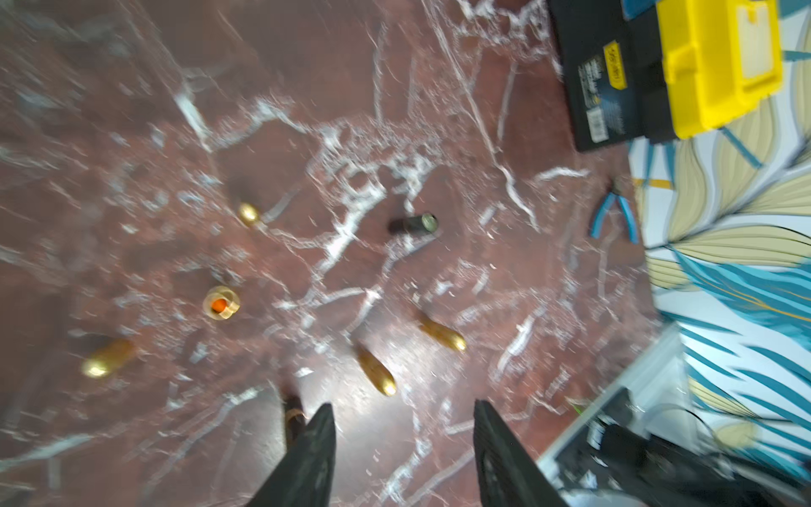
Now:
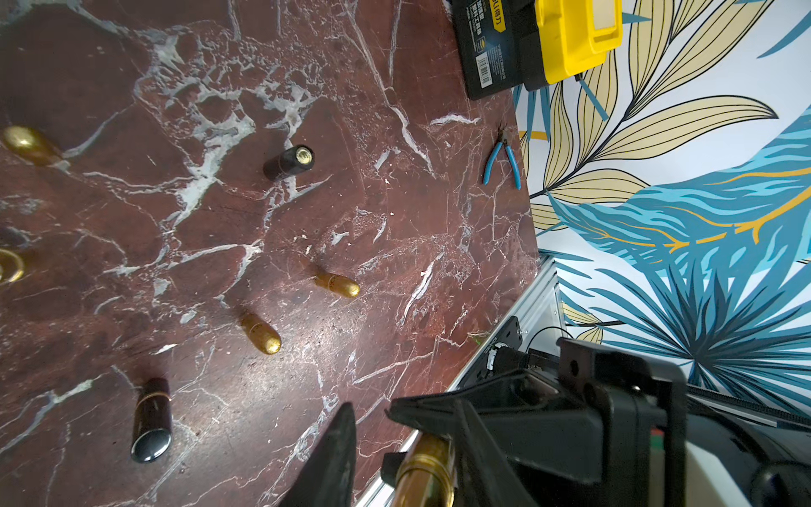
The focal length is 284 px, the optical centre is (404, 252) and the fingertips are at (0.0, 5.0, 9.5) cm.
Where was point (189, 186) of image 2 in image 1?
[335, 242]
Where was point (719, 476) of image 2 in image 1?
out of view
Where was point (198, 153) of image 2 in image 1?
[343, 216]
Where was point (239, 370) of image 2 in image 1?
[353, 401]
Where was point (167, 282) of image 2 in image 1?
[312, 318]
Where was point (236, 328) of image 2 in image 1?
[355, 363]
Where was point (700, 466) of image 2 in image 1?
out of view
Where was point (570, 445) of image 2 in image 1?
out of view
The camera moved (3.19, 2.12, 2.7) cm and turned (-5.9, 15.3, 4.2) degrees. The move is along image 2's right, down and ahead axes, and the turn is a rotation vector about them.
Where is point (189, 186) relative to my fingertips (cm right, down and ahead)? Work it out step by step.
In image 1: (335, 242)
Lens distortion: small
Corrected for the turn = (335, 242) rotated by (5.9, -15.3, -4.2) degrees = (244, 218)
Shift in x = 244 - 189 = 55 px
Pixels from centre = 244 - 404 = -160 px
Depth = (focal length · move right - pixels from centre · move ahead) / shift = (284 · 3.19 - (-160) · 2.7) / 55 = (905.96 - (-432)) / 55 = 1337.96 / 55 = 24.3 cm
Right of the camera ≈ -18.4 cm
Down from the camera ≈ -5.3 cm
From the fingertips = (right, down, depth) - fingertips = (-18.4, -5.3, 24.3) - (0.0, 5.0, 9.5) = (-18.4, -10.3, 14.8) cm
Between the fingers? no
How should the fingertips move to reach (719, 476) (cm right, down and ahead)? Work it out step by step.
In image 1: out of view, so can't triangulate
Estimated depth ≈ 8.8 cm
Right of the camera ≈ 9.7 cm
Down from the camera ≈ 6.5 cm
From the fingertips = (right, down, depth) - fingertips = (9.7, 6.5, 8.8) - (0.0, 5.0, 9.5) = (9.7, 1.5, -0.7) cm
Between the fingers? no
